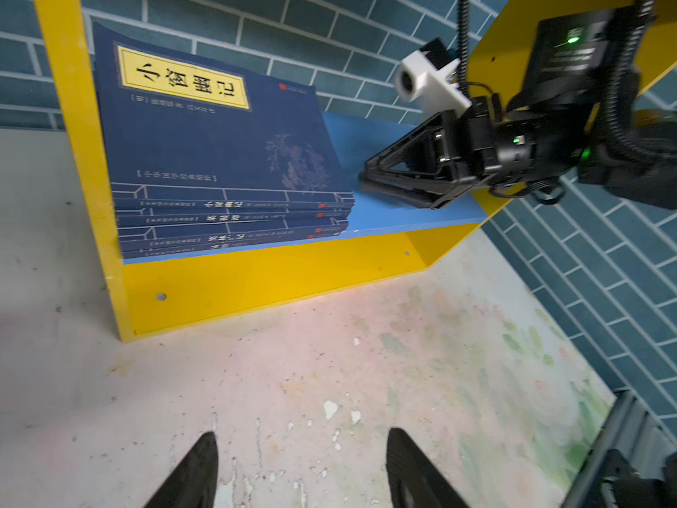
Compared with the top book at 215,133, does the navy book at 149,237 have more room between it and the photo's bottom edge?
No.
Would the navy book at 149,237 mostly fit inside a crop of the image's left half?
Yes.
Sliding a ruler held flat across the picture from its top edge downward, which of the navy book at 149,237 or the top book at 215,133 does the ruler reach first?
The top book.
